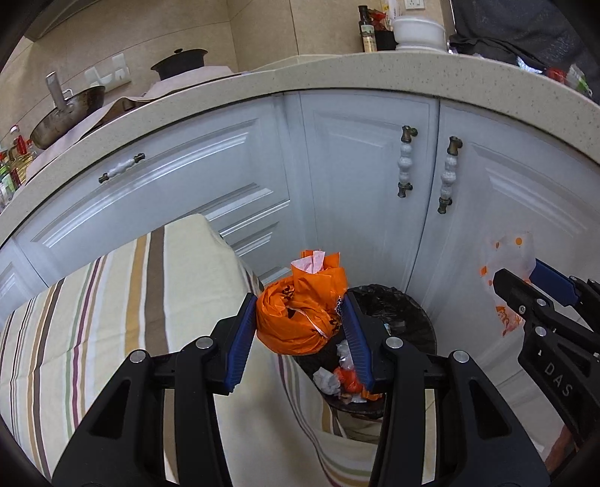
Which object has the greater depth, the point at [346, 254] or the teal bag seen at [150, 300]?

Teal bag not visible.

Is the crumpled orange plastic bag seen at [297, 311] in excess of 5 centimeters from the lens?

Yes.

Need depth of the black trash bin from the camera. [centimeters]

45.5

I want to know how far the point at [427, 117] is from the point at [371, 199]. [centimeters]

21.9

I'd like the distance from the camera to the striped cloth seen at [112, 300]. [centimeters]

23.4

